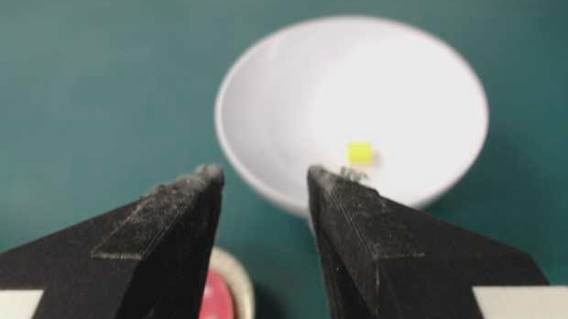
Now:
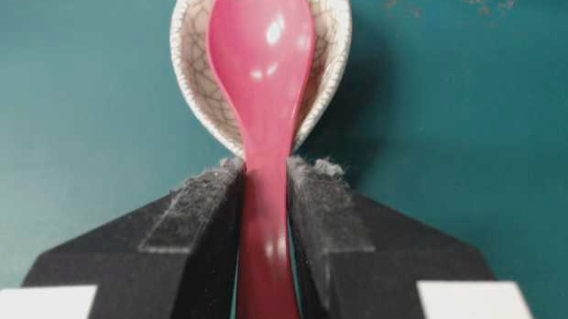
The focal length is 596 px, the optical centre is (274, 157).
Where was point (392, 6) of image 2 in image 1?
[288, 290]
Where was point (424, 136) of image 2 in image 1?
out of view
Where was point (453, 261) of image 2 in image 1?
on the gripper
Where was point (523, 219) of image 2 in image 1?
out of view
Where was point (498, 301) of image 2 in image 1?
on the gripper
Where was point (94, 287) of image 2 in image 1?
on the gripper
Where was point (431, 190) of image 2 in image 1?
out of view
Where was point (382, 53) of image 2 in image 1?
out of view
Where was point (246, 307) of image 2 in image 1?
out of view
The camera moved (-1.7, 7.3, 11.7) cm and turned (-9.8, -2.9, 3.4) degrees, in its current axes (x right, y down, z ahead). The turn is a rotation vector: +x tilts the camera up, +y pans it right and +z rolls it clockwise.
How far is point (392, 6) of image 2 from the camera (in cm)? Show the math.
Same point in image 1: (288, 290)
Lens distortion: small
With the camera's turn undone = (288, 290) rotated by (9.8, 2.9, -3.4) degrees = (322, 184)
Shift in y = 184 - 6 = 178 px
Pixels from centre = 184 - 157 = 27 px
Depth = (focal length * move down - pixels from centre * move ahead) / shift = (596 * 7.3 - 27 * 11.7) / 178 = (4350.8 - 315.9) / 178 = 4034.9 / 178 = 22.7 cm
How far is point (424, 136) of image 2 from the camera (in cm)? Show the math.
Same point in image 1: out of view, so can't triangulate
Depth by eye: about 19.7 cm
